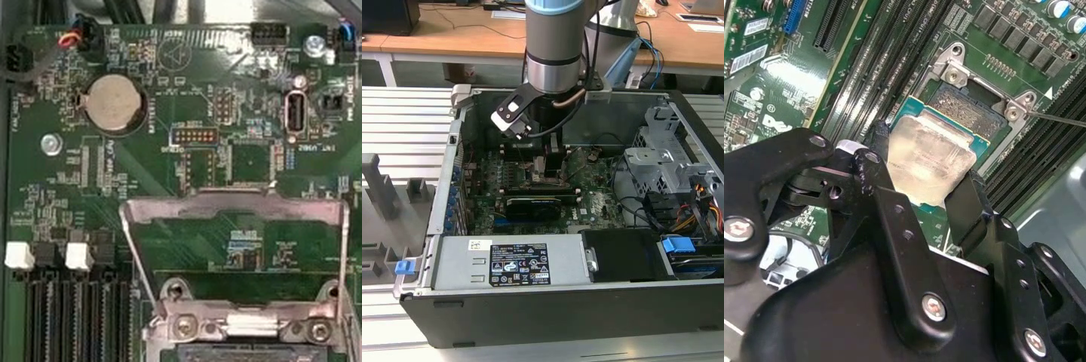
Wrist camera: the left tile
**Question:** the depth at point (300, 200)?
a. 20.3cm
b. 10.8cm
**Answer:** a

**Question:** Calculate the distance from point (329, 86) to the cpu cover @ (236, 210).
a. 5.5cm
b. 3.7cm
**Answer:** a

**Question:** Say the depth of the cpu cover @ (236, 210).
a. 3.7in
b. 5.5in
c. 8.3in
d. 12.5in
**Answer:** c

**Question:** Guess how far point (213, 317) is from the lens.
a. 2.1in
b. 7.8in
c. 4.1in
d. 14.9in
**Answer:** b

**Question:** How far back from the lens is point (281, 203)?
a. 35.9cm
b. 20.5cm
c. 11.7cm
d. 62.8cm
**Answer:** b

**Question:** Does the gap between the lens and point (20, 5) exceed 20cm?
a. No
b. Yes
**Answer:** b

